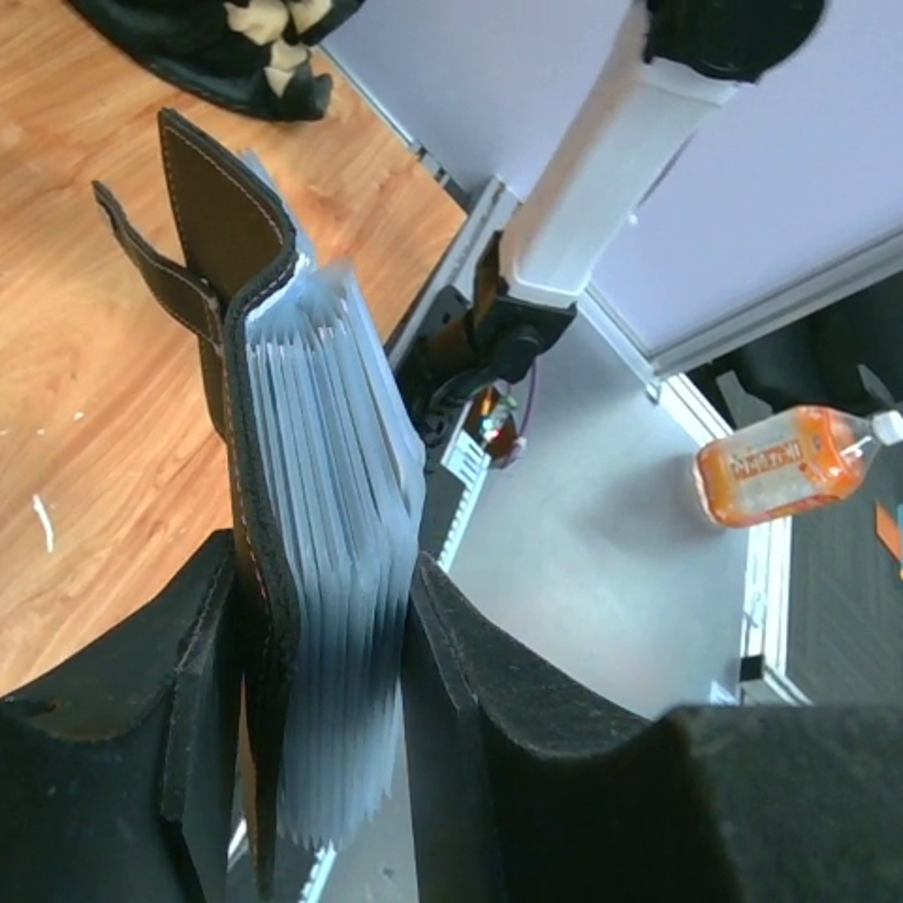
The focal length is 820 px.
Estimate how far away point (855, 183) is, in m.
0.76
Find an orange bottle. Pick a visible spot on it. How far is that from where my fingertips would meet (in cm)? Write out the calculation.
Where the fingertips would meet: at (332, 561), depth ≈ 14.9 cm
Orange bottle: at (789, 465), depth ≈ 84.1 cm
Forward = object depth − fingertip depth = 84.1 − 14.9 = 69.2 cm
Right of the fingertips ≈ 47.3 cm
Down from the fingertips ≈ -1.3 cm
Distance = √(forward² + right² + down²) = √(69.2² + 47.3² + (-1.3)²) = 83.8 cm
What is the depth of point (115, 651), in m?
0.10
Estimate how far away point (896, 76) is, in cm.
69.0
